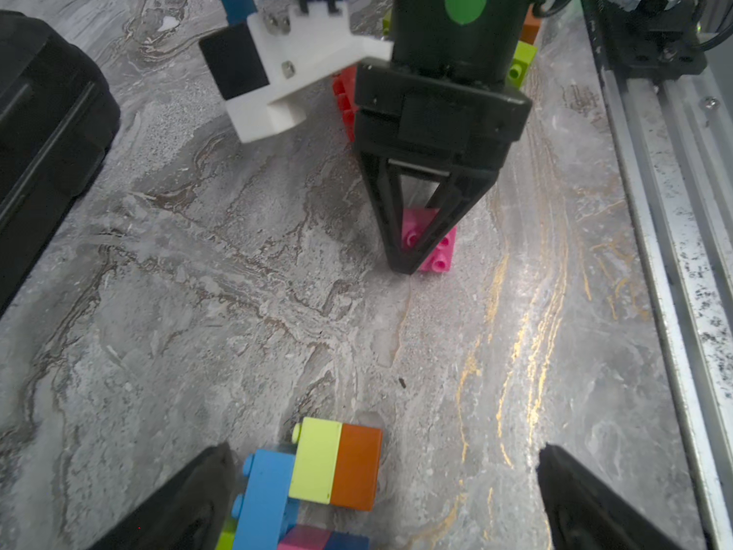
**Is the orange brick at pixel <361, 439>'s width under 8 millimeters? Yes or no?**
No.

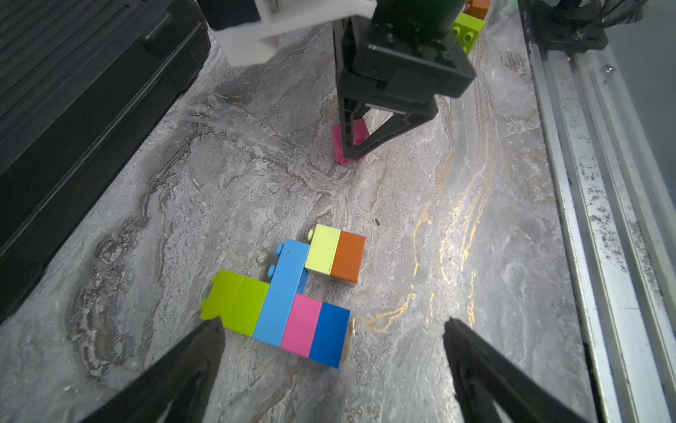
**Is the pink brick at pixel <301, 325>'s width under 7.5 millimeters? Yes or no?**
No.

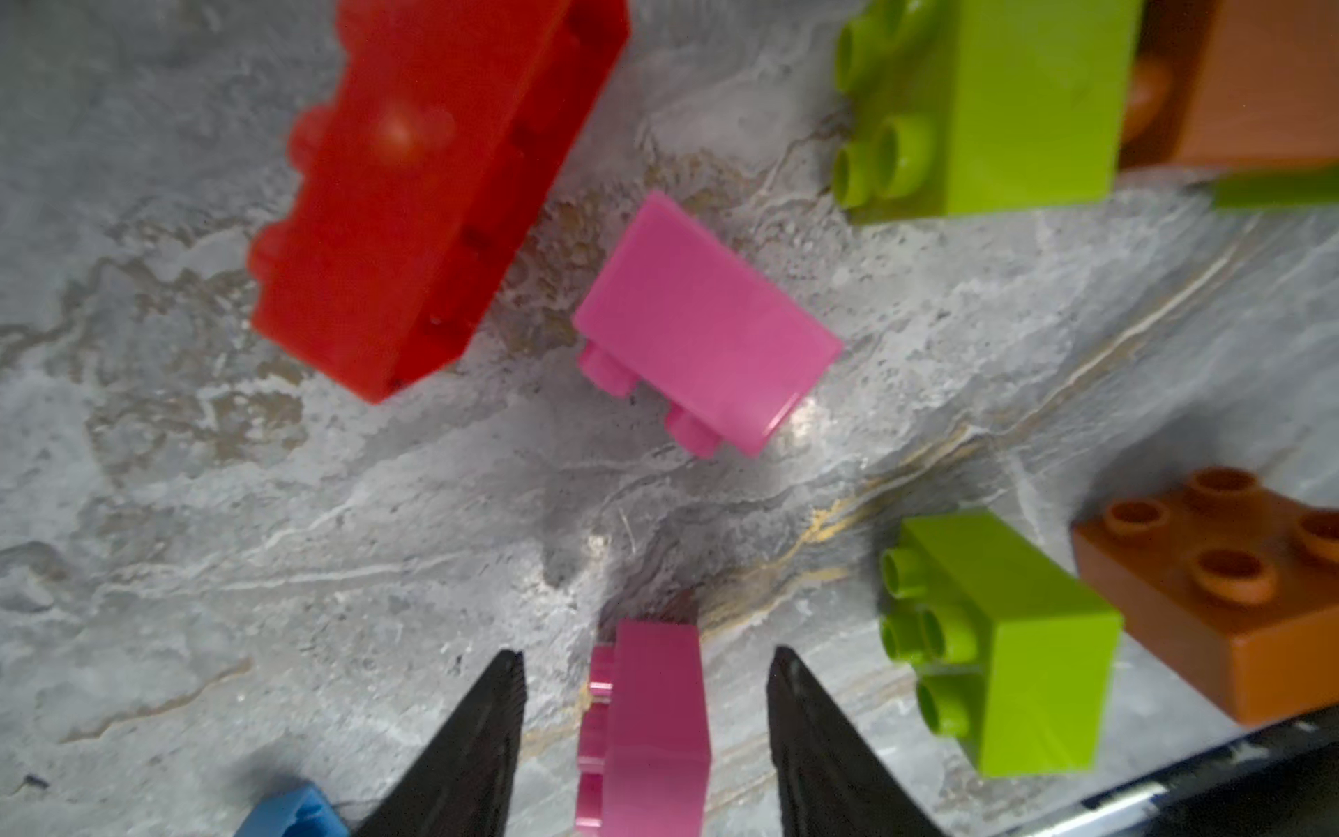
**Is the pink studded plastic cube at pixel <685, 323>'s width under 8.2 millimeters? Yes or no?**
No.

